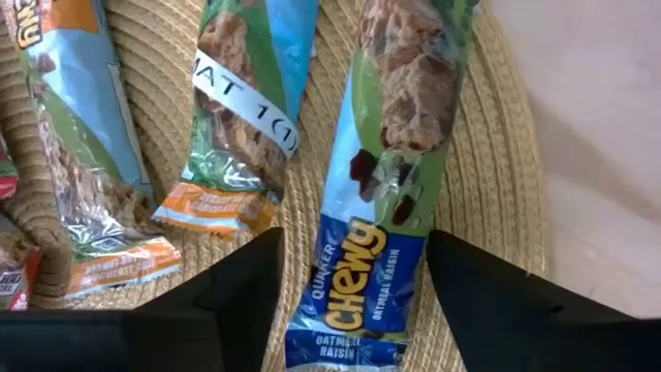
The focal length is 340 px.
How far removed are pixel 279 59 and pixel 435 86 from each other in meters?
0.049

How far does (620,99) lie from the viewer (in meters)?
0.104

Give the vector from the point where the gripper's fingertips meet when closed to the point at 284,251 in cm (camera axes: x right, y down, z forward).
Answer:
(-2.6, 0.2, 0.2)

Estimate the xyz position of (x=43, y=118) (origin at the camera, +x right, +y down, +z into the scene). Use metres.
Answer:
(-0.101, -0.025, 0.115)

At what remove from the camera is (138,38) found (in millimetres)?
128

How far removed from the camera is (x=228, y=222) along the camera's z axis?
10.2 centimetres

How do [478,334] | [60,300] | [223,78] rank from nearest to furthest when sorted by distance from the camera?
1. [478,334]
2. [223,78]
3. [60,300]

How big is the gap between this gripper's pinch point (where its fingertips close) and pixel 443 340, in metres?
0.043

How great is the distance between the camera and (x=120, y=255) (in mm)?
124

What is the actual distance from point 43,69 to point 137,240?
2.59 inches

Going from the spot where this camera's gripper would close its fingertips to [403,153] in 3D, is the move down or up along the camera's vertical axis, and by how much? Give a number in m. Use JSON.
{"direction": "up", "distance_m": 0.029}

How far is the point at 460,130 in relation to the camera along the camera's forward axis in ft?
0.364

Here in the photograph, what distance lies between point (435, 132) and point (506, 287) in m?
0.042

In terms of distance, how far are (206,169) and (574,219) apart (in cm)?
12.0

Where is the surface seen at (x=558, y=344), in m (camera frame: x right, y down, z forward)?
(0.038, 0.026, 0.055)

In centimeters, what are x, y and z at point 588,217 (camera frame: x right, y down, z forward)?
(8.2, 0.9, 10.7)

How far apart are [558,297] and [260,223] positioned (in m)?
0.079

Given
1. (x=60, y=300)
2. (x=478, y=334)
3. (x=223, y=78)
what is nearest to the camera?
(x=478, y=334)

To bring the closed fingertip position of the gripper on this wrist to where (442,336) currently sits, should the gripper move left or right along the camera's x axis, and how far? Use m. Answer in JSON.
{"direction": "right", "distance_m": 0.027}

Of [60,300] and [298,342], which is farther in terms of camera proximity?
[60,300]

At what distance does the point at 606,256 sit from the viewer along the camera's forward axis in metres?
0.106

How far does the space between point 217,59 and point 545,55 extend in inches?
4.12

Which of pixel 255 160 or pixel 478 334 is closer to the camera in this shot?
pixel 478 334

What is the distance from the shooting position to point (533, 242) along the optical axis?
0.109m

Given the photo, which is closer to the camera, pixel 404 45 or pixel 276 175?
pixel 404 45

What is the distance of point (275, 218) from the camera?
0.399ft

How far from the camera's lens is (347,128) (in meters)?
0.092
